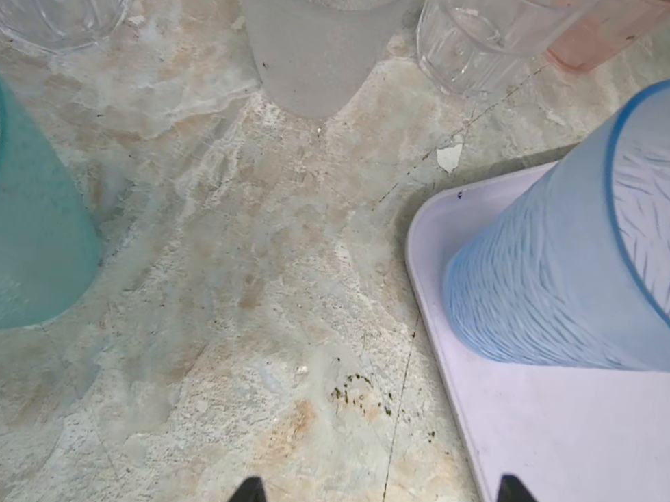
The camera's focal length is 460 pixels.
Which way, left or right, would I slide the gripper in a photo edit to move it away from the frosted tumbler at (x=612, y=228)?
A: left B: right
A
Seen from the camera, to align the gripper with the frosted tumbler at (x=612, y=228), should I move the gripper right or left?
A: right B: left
A
